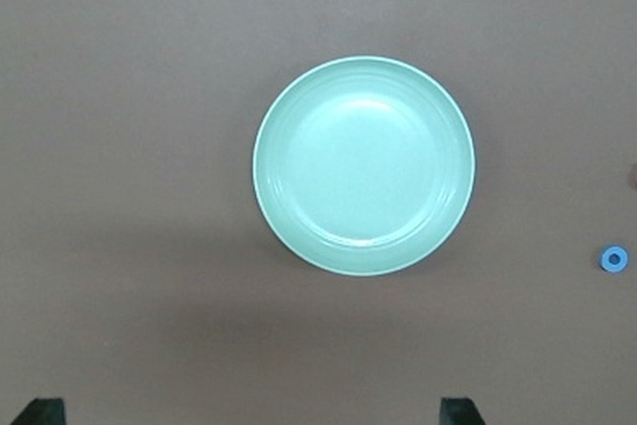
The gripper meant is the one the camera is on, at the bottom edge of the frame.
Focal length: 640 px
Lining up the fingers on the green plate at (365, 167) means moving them 7.5 centimeters to the right and 3.0 centimeters up.
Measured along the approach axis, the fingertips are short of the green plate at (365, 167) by 42.5 centimeters.
